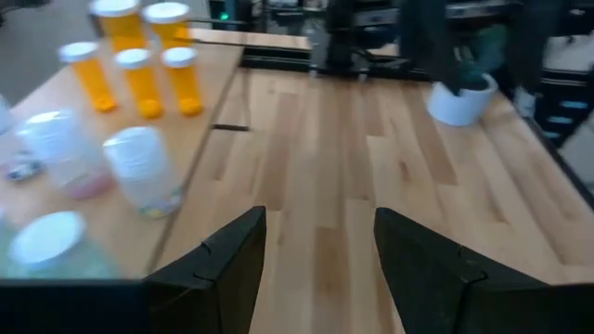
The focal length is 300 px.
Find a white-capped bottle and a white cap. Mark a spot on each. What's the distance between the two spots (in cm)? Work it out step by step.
White-capped bottle: at (135, 149), depth: about 18.6 cm
White cap: at (178, 57), depth: about 26.3 cm
Difference in the image plane: about 8.7 cm
Depth difference = 26.3 - 18.6 = 7.7 cm
Distance = sqrt(difference in the image plane^2 + depth difference^2) = sqrt(8.7^2 + 7.7^2) = 11.6 cm
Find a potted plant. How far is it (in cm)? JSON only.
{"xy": [455, 107], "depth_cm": 53.8}
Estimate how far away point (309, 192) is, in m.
0.432
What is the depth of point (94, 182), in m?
0.224
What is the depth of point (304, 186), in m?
0.440
